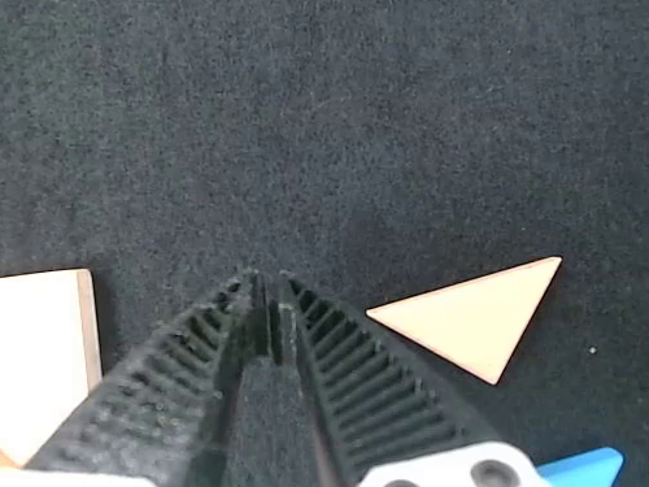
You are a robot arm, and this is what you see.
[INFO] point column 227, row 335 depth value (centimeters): 11
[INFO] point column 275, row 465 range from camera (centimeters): 15
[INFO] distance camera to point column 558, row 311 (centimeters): 15
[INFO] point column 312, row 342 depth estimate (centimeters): 11
